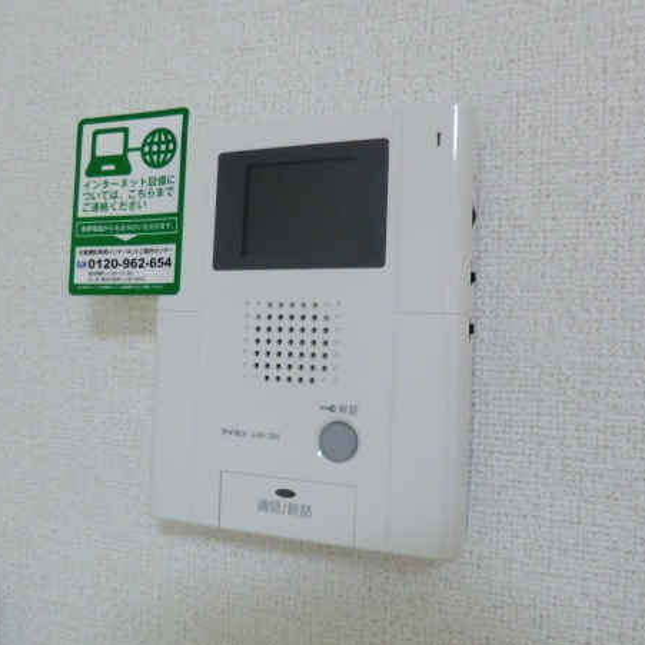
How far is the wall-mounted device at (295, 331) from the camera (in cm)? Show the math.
Opposite edges: (317, 119), (317, 544)
Real size: about 22.6 cm
Apparent size = 544 - 119 = 425 px
Focal length: about 630 px
Distance from the camera = focal length * real size / apparent size = 630 * 22.6 / 425 = 33.5 cm
